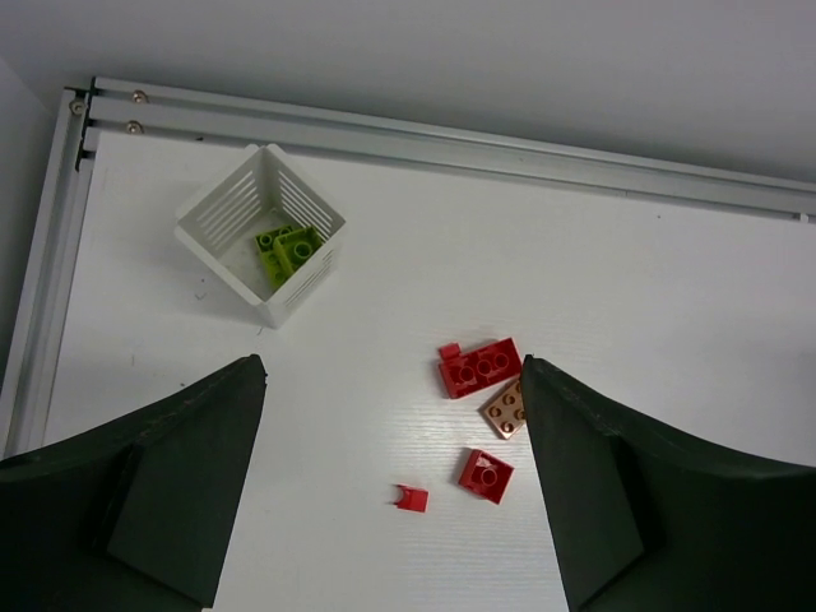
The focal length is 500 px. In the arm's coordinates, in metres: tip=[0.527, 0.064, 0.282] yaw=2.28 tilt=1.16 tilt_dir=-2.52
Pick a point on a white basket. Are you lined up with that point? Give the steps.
White basket: pixel (262, 194)
Spot straight below the gripper: (338, 419)
Error right in the picture ≈ -0.065 m
Error up in the picture ≈ 0.165 m
Picture right, in the arm's axes = (cos(yaw), sin(yaw)) = (cos(2.28), sin(2.28)) = (-0.651, 0.759)
Picture up, in the arm's axes = (-sin(yaw), cos(yaw)) = (-0.759, -0.651)
Move = error right × picture right + error up × picture up = -0.065 × (-0.651, 0.759) + 0.165 × (-0.759, -0.651) = (-0.083, -0.157) m
New position = tip + move = (0.527, 0.064) + (-0.083, -0.157) = (0.444, -0.093) m
Distance to move = √((-0.083)² + (-0.157)²) = 0.178 m
Lined up (within 0.02 m)? 0.178 ≥ 0.02, so no
